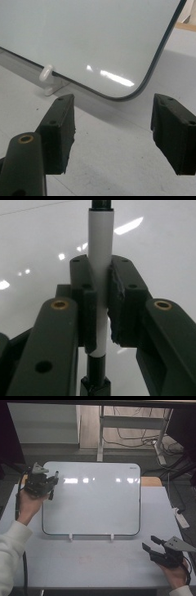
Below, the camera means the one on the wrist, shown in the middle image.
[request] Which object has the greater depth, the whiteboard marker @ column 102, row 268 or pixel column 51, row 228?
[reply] That's pixel column 51, row 228.
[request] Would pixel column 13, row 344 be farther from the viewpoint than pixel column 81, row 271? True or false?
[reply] false
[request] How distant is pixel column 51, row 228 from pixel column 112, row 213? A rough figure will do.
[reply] Just about 7 centimetres.
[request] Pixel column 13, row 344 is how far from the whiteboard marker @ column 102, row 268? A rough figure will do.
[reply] Straight line: 5 centimetres.
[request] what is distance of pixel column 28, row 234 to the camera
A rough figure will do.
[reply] The depth is 14 centimetres.
